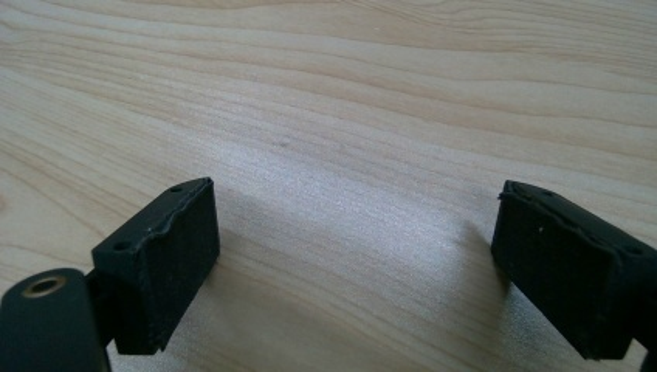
how far away is the surface at (x=471, y=92) from the camera in this shot
[1] 523 mm
[2] 129 mm
[3] 260 mm
2
What distance is the surface at (x=445, y=31) from the camera at?
[1] 329 mm
[2] 218 mm
[3] 144 mm
3
How far is the surface at (x=512, y=126) from where the picture was taken?
[1] 67 mm
[2] 122 mm
[3] 410 mm
[4] 223 mm
2
Between the surface at (x=540, y=121) and the surface at (x=169, y=197), what's closest to the camera?
[1] the surface at (x=169, y=197)
[2] the surface at (x=540, y=121)
1
Say whether the surface at (x=146, y=262) sits closer to the lens than the surface at (x=288, y=202) does.
[1] Yes
[2] No
1
Distance from the surface at (x=288, y=202) to the surface at (x=146, y=262)?
[1] 91 mm
[2] 52 mm
2
Length of the straight line joining the surface at (x=445, y=31) and the surface at (x=169, y=197)?
[1] 61 mm
[2] 130 mm
[3] 581 mm
[4] 275 mm
2
